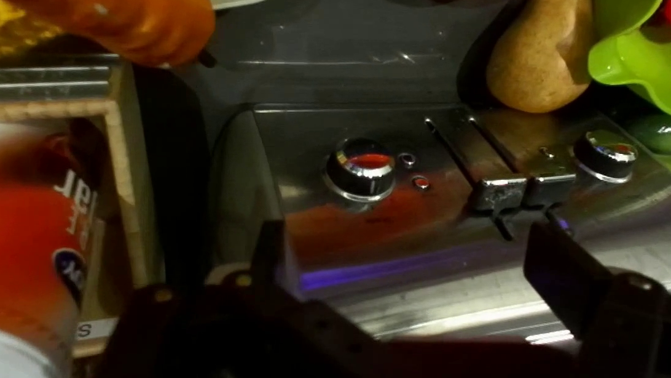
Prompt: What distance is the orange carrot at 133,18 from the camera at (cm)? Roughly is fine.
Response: 13 cm.

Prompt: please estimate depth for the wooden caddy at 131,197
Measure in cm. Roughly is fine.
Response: 21 cm.

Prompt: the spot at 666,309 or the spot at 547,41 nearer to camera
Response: The spot at 666,309.

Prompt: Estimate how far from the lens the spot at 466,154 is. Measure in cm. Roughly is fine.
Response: 27 cm.

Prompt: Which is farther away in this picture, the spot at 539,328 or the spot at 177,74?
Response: The spot at 177,74.

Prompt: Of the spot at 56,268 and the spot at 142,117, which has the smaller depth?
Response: The spot at 56,268.

